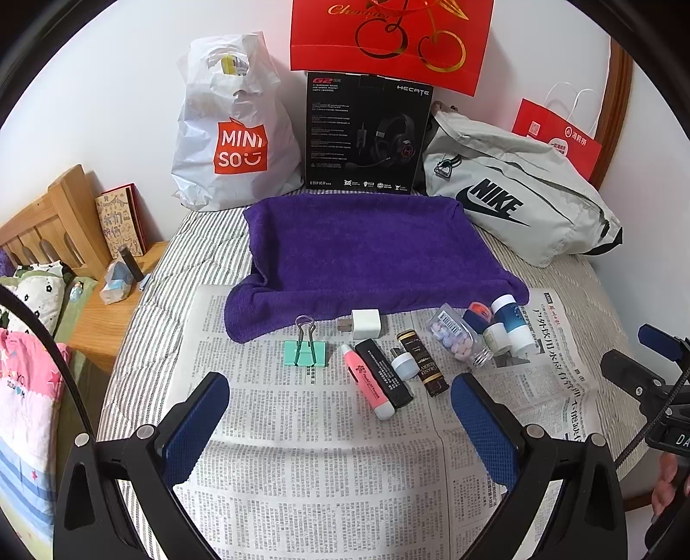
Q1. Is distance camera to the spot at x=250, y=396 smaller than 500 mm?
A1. Yes.

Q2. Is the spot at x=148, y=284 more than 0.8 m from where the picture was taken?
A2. No.

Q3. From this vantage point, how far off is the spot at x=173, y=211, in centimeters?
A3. 59.4 cm.

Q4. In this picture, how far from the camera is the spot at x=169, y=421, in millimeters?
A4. 67 mm.

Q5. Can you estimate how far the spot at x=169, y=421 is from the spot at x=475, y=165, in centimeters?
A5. 52.9 cm.

